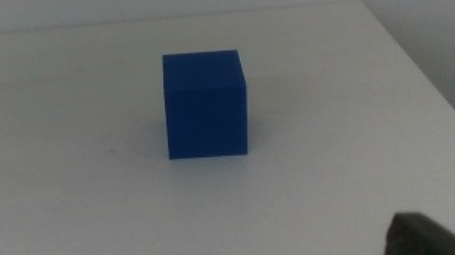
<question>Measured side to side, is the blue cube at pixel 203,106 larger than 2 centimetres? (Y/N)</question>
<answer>Y</answer>
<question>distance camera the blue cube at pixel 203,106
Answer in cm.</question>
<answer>43.2 centimetres</answer>
